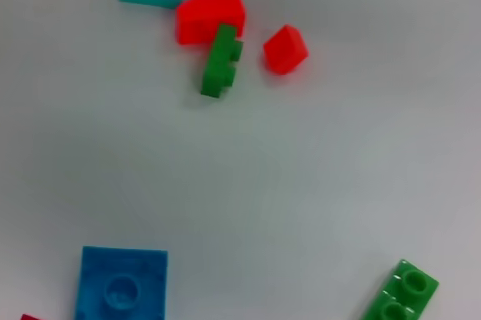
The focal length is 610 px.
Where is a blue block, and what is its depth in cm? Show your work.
Pixel: (122, 282)
Endpoints: (78, 293), (165, 297)
Size in the image = √((165 - 78)² + (297 - 293)²) = 87 px
Physical size ≈ 3.1 cm
Distance from the camera = focal length × physical size / size in the image = 610 × 3.1 / 87 = 21.7 cm
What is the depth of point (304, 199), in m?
0.249
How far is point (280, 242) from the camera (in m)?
0.239
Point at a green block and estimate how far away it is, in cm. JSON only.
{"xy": [397, 307], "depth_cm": 21.9}
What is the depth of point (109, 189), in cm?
24.8
